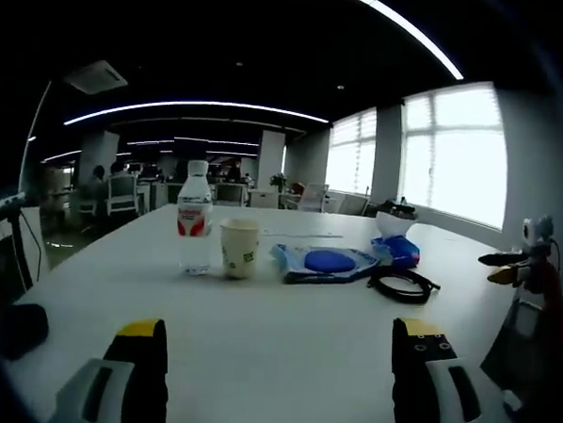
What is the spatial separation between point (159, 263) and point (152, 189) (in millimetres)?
3240

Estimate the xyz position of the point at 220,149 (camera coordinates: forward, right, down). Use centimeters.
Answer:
(550.6, -179.2, -186.7)

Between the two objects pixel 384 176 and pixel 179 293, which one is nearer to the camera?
pixel 179 293

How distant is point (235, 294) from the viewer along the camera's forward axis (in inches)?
9.77

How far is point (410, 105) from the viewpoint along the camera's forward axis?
235.4cm

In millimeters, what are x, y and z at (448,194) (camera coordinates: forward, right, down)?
(1812, 2075, -272)

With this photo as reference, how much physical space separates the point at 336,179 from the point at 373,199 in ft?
4.695

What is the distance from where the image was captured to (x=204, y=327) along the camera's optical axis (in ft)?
0.562

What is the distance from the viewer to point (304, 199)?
2.933 m

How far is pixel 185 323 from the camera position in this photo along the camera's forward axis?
0.559ft

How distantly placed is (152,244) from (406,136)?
3395 mm

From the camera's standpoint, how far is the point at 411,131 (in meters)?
2.419

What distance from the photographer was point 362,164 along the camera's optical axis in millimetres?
3611

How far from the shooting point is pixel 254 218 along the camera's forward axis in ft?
2.728

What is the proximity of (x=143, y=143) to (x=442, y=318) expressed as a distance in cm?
588.8

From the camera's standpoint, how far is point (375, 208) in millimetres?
2620

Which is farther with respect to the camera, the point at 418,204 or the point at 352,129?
the point at 352,129

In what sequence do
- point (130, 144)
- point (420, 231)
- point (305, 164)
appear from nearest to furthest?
1. point (420, 231)
2. point (130, 144)
3. point (305, 164)

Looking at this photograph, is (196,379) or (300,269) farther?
(300,269)

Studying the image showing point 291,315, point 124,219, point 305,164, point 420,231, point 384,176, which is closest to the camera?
point 291,315

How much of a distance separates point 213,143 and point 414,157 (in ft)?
16.803

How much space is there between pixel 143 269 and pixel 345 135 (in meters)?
4.698

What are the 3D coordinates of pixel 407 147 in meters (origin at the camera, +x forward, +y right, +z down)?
(2.540, 1.952, -1.051)
